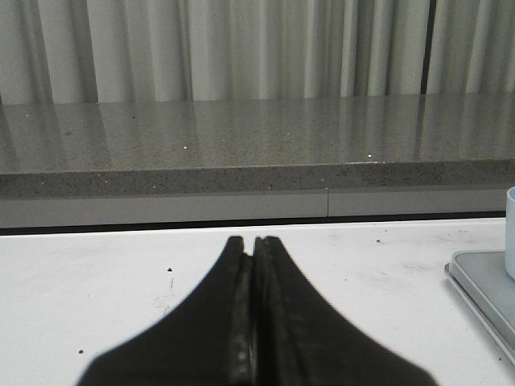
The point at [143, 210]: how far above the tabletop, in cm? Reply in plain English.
The point at [143, 210] is 2.9 cm above the tabletop.
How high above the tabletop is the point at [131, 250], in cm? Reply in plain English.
Relative to the tabletop, the height of the point at [131, 250] is 0.0 cm.
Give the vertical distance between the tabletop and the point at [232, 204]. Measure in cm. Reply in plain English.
Measured up from the tabletop, the point at [232, 204] is at 3.4 cm.
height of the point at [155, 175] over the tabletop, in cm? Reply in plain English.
The point at [155, 175] is 8.4 cm above the tabletop.
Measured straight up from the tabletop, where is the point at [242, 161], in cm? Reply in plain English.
The point at [242, 161] is 9.5 cm above the tabletop.
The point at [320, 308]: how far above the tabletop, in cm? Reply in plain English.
Relative to the tabletop, the height of the point at [320, 308] is 21.7 cm.
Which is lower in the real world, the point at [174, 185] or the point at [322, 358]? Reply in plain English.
Of the point at [174, 185] and the point at [322, 358], the point at [174, 185] is lower.
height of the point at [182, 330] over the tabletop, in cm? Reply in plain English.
Relative to the tabletop, the height of the point at [182, 330] is 22.2 cm.
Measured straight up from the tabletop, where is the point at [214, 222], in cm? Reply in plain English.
Measured up from the tabletop, the point at [214, 222] is at 0.0 cm.
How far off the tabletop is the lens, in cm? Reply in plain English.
The lens's height over the tabletop is 26.8 cm.
